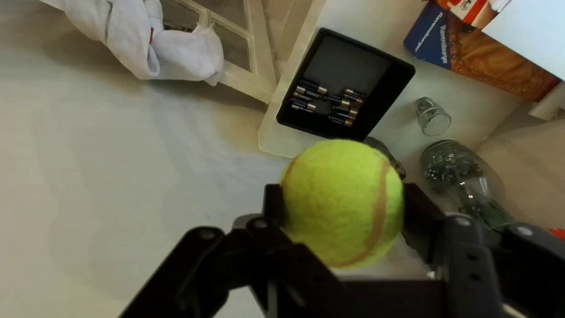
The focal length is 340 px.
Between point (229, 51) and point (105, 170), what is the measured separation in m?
0.400

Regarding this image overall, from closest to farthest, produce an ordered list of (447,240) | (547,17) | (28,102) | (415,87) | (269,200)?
(447,240) → (269,200) → (547,17) → (28,102) → (415,87)

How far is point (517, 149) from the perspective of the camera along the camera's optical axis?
2.156ft

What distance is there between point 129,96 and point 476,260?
643 millimetres

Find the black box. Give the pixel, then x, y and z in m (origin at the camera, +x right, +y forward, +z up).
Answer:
(351, 61), at (0.111, 0.537, 0.156)

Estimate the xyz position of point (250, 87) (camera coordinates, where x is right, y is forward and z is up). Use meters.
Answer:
(-0.066, 0.688, 0.146)

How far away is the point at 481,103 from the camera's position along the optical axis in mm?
647

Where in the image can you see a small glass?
(434,117)

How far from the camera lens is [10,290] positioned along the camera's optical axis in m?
0.347

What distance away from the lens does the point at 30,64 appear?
572 millimetres

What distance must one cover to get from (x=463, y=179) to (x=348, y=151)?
0.609 meters

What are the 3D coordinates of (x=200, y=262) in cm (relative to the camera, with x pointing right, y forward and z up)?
(-2.5, 10.0, -3.1)

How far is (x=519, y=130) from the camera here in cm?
65.9

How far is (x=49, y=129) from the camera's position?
0.501m

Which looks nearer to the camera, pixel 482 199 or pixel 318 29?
pixel 318 29

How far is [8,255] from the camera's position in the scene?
369 millimetres

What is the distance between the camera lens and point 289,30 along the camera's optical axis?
864 mm

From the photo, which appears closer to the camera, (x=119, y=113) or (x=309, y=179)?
(x=309, y=179)

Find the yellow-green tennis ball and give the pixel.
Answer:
(342, 212)

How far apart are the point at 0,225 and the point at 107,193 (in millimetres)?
117
